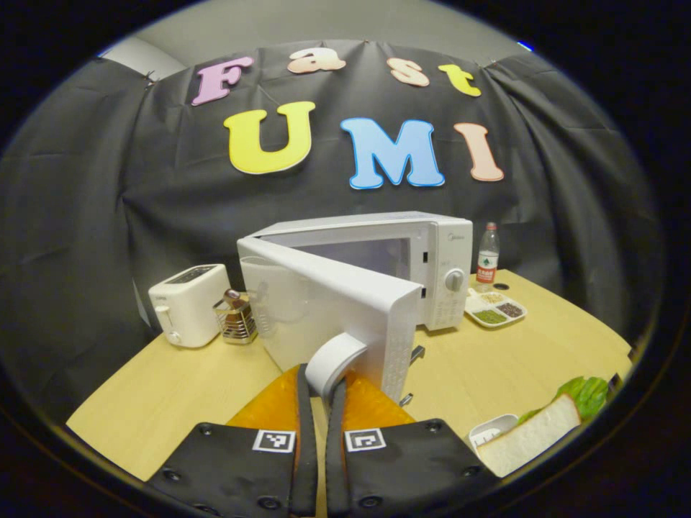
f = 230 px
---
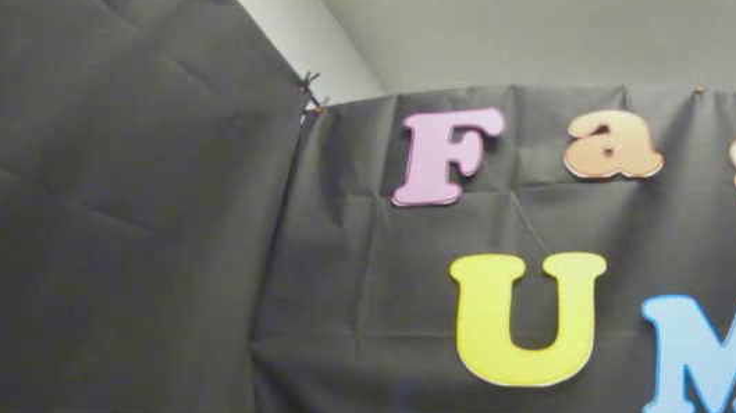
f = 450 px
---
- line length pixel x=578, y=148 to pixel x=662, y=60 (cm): 176.1
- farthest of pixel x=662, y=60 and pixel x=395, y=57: pixel x=395, y=57
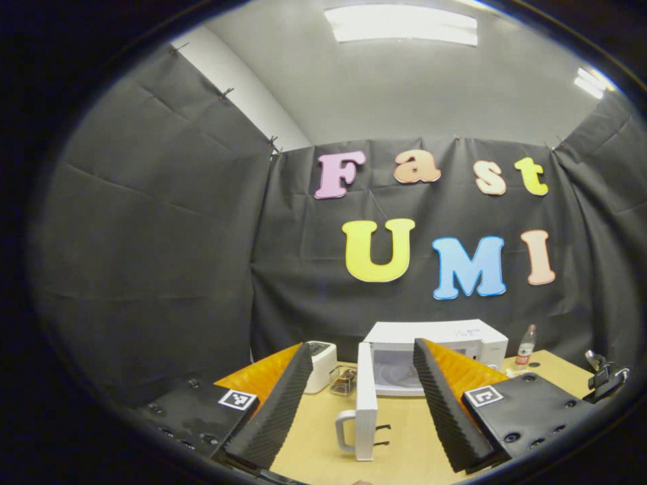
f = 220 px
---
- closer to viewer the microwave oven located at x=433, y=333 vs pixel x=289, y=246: microwave oven located at x=433, y=333
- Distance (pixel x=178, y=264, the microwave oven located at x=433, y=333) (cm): 101.4
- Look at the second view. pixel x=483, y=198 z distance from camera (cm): 112.6
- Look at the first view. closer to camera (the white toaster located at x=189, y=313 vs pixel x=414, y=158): white toaster located at x=189, y=313
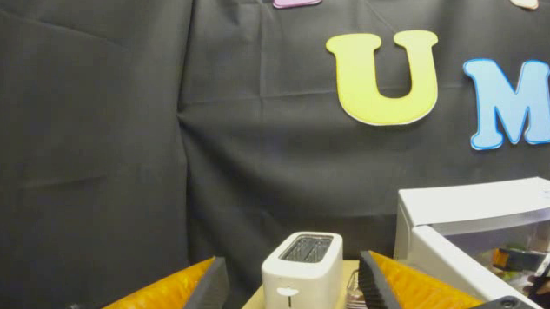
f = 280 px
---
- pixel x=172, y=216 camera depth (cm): 82.3
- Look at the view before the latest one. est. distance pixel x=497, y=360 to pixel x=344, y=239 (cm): 89.0
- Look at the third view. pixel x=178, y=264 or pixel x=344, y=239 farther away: pixel x=344, y=239
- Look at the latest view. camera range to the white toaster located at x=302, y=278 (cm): 45.3
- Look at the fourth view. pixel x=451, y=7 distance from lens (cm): 69.3
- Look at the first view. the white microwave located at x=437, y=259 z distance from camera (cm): 41.4
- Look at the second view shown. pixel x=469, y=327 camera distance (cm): 92.4
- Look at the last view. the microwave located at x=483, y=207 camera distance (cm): 43.0
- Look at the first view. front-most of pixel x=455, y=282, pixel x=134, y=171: pixel x=455, y=282
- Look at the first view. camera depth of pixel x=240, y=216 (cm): 71.7
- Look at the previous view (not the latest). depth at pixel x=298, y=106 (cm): 225.0
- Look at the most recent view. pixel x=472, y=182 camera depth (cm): 69.1
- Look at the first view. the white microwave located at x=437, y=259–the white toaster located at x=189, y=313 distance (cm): 54.1
